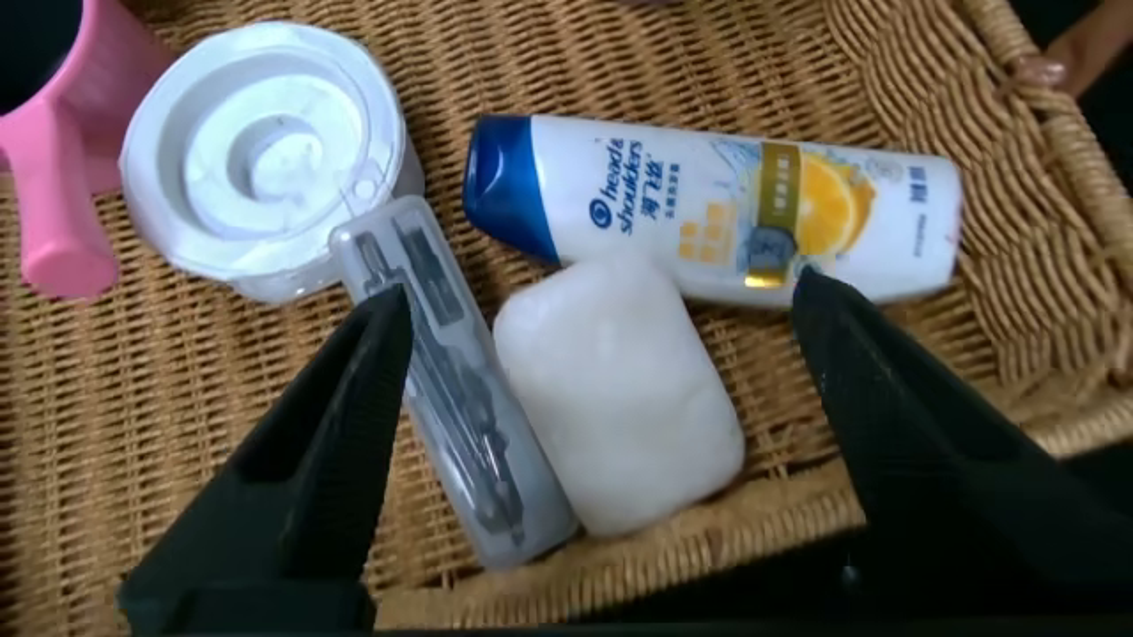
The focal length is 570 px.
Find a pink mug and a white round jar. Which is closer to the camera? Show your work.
Pink mug: pixel (52, 195), depth ≈ 17.3 cm
White round jar: pixel (264, 151), depth ≈ 21.7 cm
Comparison: 17.3 < 21.7
Closer: pink mug
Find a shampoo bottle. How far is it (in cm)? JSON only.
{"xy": [709, 195], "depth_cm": 18.8}
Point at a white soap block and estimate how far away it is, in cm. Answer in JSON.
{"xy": [620, 399], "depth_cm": 17.9}
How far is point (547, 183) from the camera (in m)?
0.193
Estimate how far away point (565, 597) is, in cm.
14.2
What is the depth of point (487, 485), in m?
0.184
